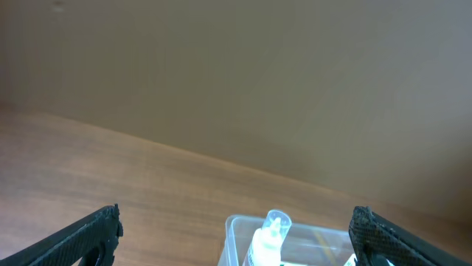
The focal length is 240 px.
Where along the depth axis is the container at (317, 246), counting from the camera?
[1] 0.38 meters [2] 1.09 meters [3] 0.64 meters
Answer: 1
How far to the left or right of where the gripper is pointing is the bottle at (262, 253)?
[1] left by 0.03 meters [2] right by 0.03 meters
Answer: 2
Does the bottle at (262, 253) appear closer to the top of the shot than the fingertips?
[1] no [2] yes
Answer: 1
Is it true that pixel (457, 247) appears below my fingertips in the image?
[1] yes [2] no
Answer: 1
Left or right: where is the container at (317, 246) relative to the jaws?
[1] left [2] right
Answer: 2
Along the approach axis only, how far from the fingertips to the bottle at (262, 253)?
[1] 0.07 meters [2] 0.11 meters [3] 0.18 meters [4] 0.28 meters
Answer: 2
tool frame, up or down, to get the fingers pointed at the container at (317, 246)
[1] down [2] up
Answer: 1
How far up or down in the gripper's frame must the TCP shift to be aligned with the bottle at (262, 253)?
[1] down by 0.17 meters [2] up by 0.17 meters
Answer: 1
